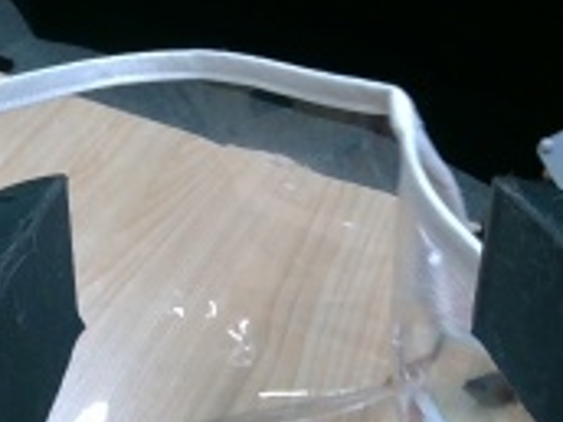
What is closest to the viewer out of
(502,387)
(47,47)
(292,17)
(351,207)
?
(502,387)

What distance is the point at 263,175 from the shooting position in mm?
485

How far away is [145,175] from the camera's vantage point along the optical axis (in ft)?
1.551

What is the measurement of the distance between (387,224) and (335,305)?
78mm

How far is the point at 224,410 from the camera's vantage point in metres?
0.356

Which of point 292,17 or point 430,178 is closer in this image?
point 430,178

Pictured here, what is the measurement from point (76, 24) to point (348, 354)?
118.1 centimetres

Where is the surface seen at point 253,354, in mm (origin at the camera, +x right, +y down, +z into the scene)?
(-15, 78, 381)

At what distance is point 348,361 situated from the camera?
38.5 centimetres

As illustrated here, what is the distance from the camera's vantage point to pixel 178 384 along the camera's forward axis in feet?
1.191

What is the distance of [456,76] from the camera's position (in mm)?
1084

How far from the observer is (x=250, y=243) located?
1.437 feet

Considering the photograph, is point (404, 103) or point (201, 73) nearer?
point (404, 103)

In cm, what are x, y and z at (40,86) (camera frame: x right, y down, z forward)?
(-8.3, -4.3, 24.3)

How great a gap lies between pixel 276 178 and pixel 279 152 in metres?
0.027

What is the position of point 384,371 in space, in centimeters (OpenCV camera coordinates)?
(5.5, 8.7, 38.3)

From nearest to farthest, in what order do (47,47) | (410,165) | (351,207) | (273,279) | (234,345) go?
(410,165), (234,345), (273,279), (351,207), (47,47)

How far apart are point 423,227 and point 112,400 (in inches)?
8.63

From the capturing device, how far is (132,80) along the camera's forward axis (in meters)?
0.263

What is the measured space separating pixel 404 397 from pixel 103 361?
159 millimetres

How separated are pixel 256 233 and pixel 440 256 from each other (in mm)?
256

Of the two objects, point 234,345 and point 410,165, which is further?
point 234,345

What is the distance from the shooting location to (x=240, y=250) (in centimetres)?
43.4
